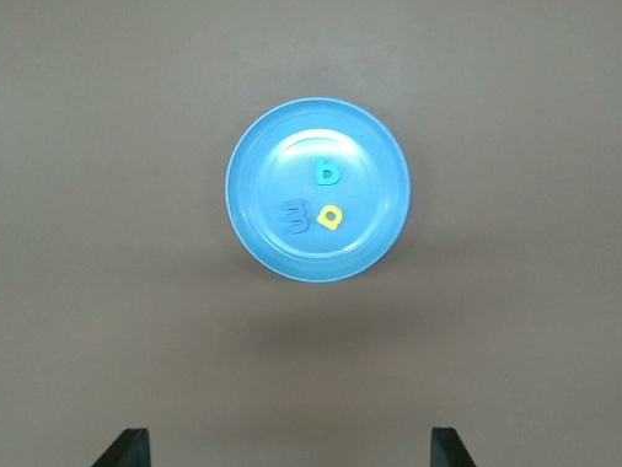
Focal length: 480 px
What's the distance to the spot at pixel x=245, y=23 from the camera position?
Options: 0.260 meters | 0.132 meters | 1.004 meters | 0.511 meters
0.511 meters
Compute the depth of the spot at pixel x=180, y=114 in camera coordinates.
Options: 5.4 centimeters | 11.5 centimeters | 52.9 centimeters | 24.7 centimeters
52.9 centimeters
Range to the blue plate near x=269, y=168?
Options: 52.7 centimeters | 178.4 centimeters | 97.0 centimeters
52.7 centimeters
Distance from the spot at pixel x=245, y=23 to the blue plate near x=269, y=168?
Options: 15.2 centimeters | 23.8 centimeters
15.2 centimeters
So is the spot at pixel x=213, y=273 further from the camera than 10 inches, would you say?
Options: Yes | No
Yes
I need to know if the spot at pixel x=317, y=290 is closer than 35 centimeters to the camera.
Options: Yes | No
No
